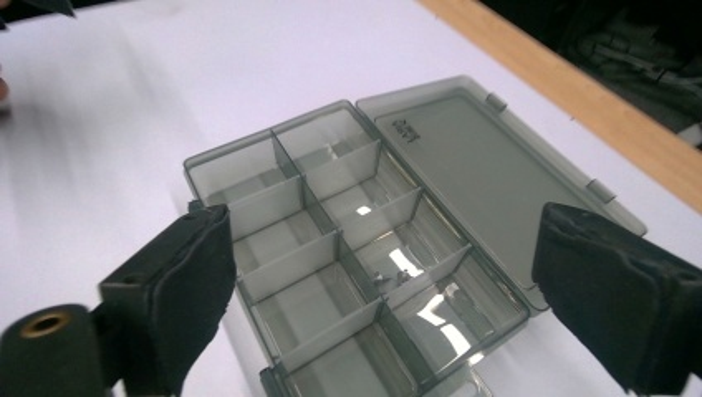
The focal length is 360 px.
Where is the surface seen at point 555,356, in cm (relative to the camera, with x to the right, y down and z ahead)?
(12.7, 9.8, 22.1)

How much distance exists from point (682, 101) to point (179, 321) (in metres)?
2.066

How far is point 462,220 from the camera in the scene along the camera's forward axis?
265 mm

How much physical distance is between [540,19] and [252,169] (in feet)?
5.064

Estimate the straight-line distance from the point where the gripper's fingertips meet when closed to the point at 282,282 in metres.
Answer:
0.131

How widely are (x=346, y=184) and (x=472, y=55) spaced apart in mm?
231

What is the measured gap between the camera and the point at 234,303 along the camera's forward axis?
0.230 metres

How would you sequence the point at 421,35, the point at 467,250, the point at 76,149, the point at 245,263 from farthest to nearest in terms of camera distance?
the point at 421,35 > the point at 76,149 > the point at 245,263 > the point at 467,250

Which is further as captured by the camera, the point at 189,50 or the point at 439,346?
the point at 189,50

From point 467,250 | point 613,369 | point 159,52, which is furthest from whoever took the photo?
point 159,52

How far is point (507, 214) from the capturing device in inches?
10.64

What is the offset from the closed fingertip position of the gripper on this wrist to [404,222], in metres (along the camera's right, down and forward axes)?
(0.031, 0.011, 0.152)

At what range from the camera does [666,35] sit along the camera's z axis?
1620mm

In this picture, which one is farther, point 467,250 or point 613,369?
point 467,250

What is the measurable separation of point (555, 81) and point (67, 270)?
1.524 ft

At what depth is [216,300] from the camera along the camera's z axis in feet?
0.266

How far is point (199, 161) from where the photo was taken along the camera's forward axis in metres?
0.243

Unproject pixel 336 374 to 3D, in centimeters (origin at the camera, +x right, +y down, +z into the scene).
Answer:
(-0.8, 10.2, 20.7)

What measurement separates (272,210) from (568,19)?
163.5cm

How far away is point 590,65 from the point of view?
1614 millimetres

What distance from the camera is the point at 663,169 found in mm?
318

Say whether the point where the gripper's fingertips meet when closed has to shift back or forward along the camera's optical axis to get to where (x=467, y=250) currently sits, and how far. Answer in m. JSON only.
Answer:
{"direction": "forward", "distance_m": 0.102}

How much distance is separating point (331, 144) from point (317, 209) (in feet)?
0.279

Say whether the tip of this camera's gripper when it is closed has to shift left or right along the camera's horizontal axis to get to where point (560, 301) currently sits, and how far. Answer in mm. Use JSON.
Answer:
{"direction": "right", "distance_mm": 39}

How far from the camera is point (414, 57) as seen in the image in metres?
0.384

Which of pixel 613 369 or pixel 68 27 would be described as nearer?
pixel 613 369

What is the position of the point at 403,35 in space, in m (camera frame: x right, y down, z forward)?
(0.060, -0.184, 0.406)
